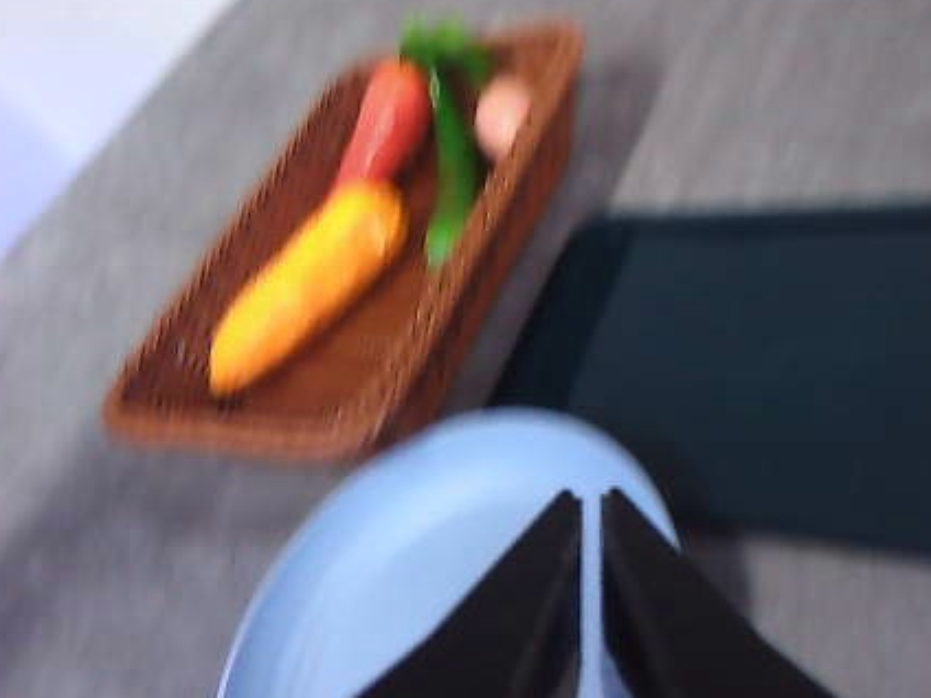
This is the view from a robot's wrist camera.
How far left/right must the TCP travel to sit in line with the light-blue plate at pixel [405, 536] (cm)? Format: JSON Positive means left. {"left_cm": 7.9}
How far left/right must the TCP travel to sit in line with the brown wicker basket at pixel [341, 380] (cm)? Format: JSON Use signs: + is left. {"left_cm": 12.8}
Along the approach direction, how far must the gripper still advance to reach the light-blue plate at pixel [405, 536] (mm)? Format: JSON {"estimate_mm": 258}
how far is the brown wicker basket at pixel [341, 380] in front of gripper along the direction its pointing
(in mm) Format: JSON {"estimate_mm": 358}
